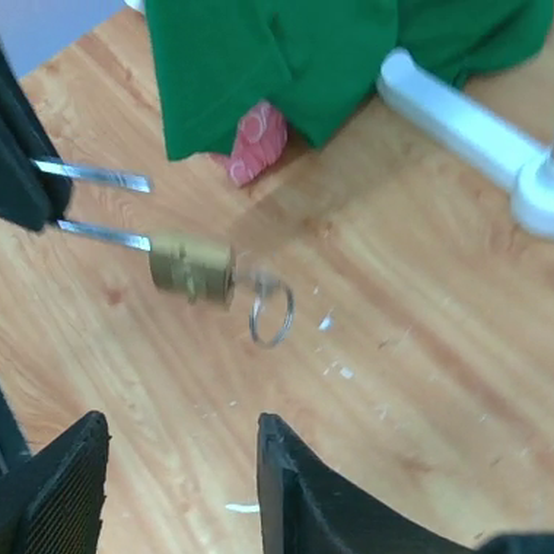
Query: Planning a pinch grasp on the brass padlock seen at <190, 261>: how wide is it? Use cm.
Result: Something like 2.7 centimeters.
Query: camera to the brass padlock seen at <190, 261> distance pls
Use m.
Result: About 0.197 meters from the camera.
